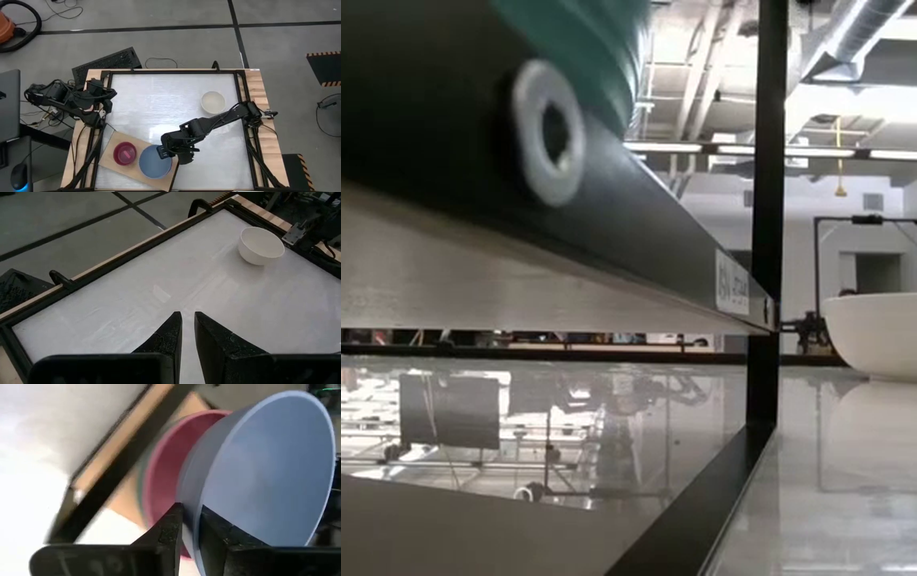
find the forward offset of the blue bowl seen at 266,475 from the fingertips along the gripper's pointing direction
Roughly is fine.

about 0.06m

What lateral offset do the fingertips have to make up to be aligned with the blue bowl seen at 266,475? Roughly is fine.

right 0.08m

